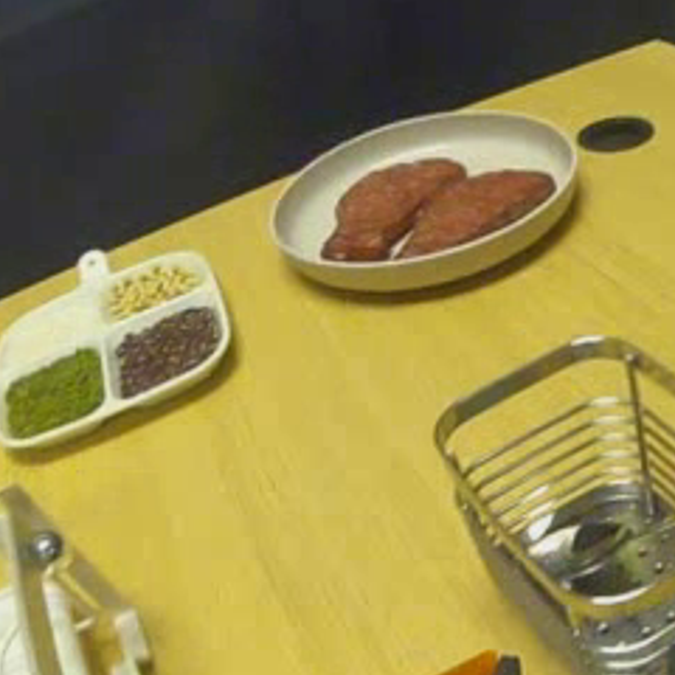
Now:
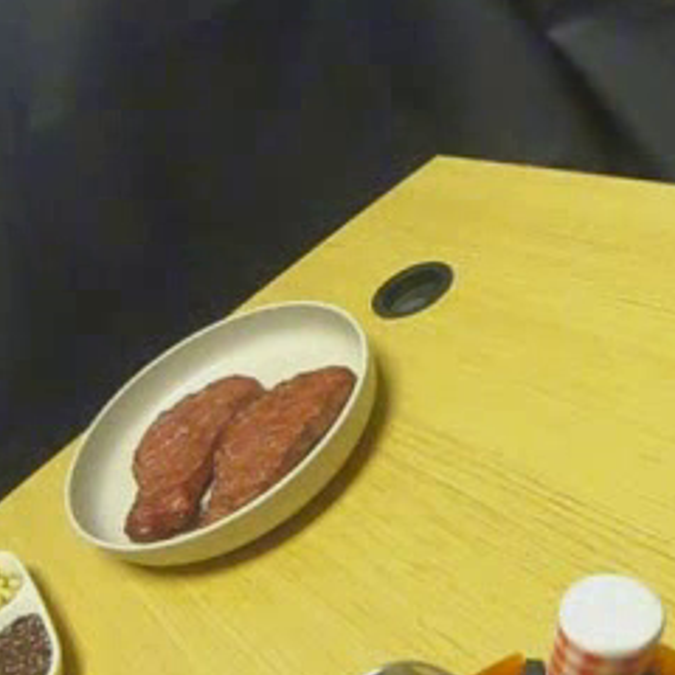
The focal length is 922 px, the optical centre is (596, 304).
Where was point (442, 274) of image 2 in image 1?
[643, 128]
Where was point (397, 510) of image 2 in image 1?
[568, 291]
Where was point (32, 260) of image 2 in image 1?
[264, 40]
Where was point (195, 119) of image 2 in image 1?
out of view
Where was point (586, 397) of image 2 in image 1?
out of view
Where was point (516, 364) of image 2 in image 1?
out of view
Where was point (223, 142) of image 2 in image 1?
out of view
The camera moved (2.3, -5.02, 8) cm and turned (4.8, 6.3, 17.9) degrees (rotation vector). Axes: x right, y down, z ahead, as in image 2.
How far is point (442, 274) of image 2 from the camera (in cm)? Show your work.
Match in image 1: (643, 128)
Lens distortion: too large to triangulate
Estimated depth ~ 50.5 cm
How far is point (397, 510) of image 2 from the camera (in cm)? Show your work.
Match in image 1: (568, 291)
Lens distortion: too large to triangulate
Estimated depth ~ 36.0 cm
